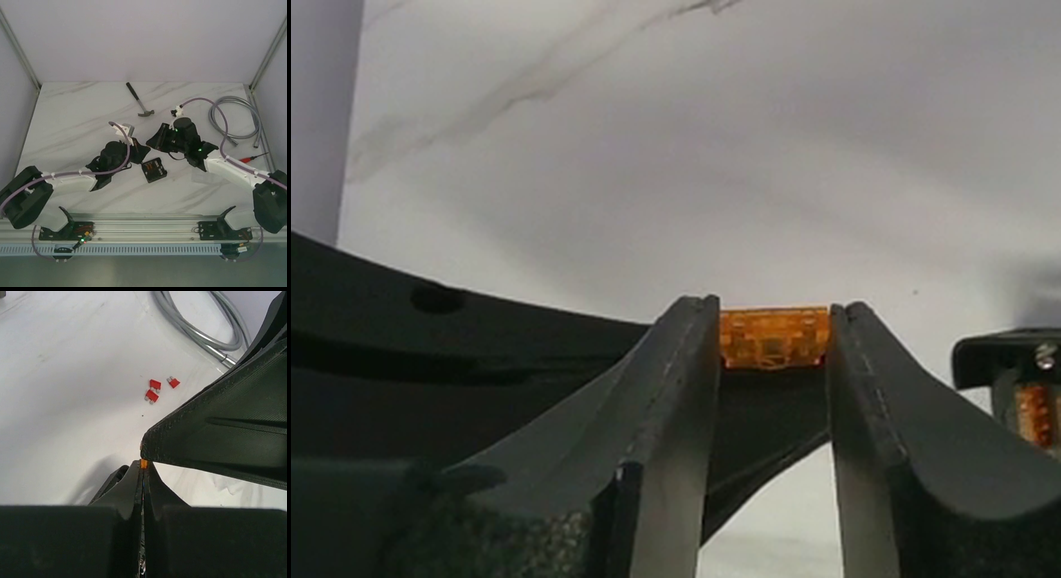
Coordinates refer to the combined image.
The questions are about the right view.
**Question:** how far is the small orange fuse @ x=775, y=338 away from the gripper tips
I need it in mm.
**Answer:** My estimate: 6 mm.

